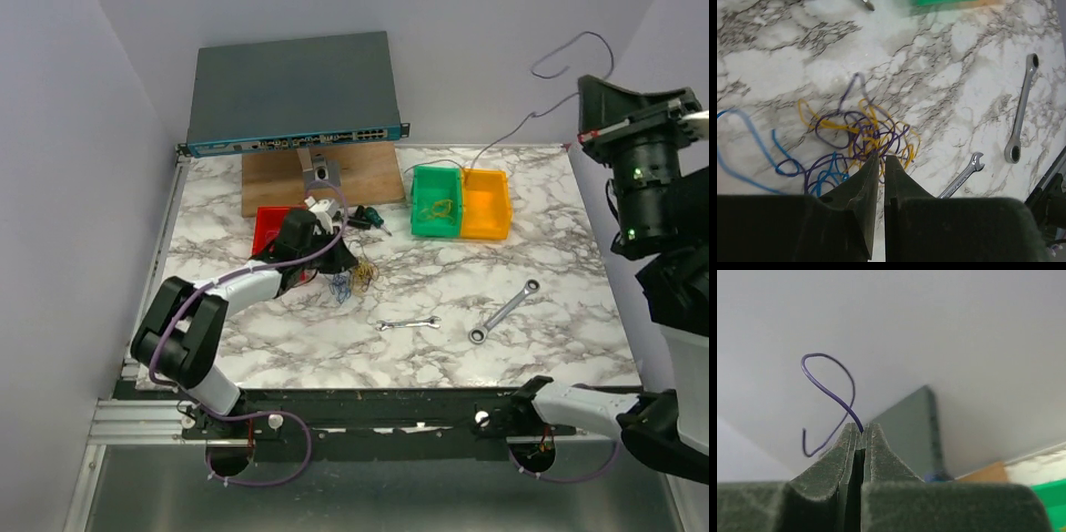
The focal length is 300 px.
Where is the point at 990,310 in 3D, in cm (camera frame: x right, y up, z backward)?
(20.8, 19.2, -62.7)

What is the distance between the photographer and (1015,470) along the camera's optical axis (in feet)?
2.735

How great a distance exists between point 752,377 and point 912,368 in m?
0.467

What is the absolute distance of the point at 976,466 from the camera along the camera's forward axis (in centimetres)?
91.1

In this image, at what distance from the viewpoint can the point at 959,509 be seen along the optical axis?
0.107 ft

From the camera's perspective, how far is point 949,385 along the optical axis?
29.73 inches

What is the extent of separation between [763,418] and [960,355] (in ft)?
2.108

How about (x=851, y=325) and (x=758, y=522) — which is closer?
(x=758, y=522)

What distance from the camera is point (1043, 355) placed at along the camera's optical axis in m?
0.668

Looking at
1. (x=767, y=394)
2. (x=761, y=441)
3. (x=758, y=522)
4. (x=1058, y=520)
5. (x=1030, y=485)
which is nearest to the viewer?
(x=758, y=522)

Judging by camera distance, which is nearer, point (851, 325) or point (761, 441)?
point (851, 325)

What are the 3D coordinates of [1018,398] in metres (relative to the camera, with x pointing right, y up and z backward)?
(0.315, 0.007, -0.746)

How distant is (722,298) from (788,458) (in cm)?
56.7

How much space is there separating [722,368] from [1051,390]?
0.888 m

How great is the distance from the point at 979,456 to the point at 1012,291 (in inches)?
18.87

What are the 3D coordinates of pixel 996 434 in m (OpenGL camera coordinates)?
(0.287, -0.091, -0.826)

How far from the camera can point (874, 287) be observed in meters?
0.632

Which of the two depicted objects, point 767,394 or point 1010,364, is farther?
point 767,394

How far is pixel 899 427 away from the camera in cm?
73.2

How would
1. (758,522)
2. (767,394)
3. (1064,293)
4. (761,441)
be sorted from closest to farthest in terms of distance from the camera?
(758,522), (1064,293), (767,394), (761,441)

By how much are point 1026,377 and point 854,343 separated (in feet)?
1.375

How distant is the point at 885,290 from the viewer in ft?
2.082

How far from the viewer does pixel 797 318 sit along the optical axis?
27.75 inches
